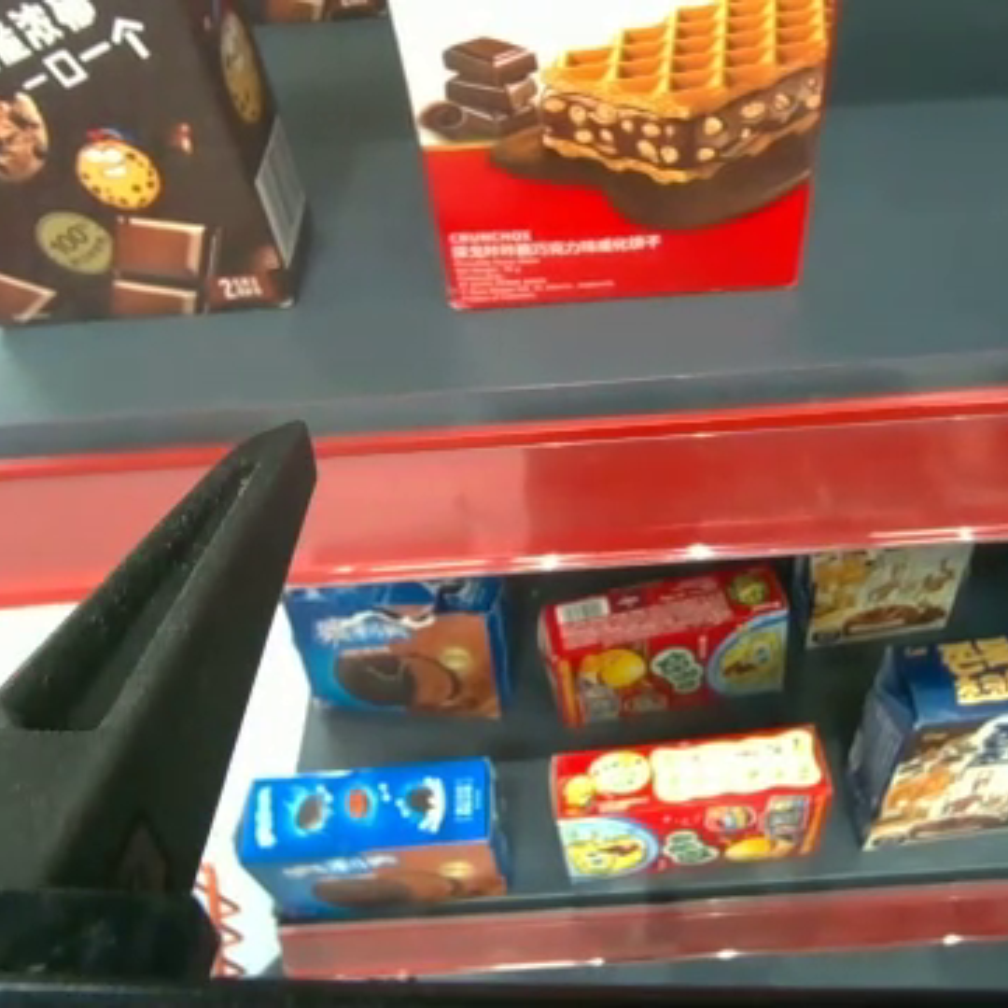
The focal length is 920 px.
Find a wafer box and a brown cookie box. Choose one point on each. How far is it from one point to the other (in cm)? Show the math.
Wafer box: pixel (617, 113), depth ≈ 22.2 cm
Brown cookie box: pixel (102, 200), depth ≈ 22.3 cm
Gap across the image ≈ 12.7 cm
Depth gap = 22.3 − 22.2 = 0.1 cm
Distance = √(gap across the image² + depth gap²) = √(12.7² + 0.1²) = 12.7 cm
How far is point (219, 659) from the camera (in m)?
0.098
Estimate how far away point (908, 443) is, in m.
0.226
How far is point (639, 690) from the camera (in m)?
0.570
